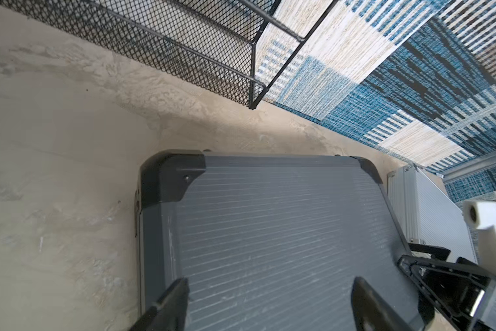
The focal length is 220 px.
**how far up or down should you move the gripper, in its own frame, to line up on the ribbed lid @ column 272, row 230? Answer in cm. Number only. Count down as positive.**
4.4

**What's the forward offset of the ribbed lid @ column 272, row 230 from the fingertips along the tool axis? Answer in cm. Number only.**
8.1

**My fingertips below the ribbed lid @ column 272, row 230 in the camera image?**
yes

